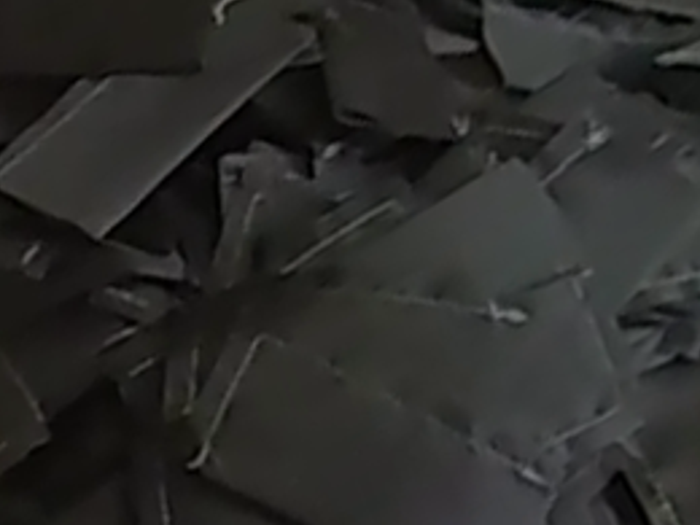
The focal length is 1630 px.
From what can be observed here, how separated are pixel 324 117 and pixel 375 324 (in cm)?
7.7

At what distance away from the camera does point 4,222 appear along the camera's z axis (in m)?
0.526

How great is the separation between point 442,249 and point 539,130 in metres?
0.071

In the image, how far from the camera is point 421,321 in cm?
51.8

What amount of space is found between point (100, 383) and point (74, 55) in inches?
4.73

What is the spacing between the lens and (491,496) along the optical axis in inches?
20.47

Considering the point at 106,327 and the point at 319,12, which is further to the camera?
the point at 319,12

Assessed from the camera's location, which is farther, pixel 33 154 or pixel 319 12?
pixel 319 12

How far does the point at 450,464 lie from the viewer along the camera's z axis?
0.514m

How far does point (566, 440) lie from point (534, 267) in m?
0.056

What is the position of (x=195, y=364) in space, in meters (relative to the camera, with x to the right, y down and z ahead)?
(-0.047, 0.031, 0.495)

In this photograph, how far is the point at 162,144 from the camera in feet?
1.750

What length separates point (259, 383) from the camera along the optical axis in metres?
0.499

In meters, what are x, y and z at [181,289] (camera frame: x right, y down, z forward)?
(-0.055, 0.009, 0.528)

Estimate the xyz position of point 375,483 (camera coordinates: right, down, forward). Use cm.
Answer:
(0.8, 6.8, 50.6)

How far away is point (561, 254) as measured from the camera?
54.5cm

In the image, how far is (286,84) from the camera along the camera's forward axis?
0.551 meters

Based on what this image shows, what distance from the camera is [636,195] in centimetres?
57.9

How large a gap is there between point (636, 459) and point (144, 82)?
0.672ft

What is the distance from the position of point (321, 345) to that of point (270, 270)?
34mm

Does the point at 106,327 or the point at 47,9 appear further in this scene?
the point at 47,9
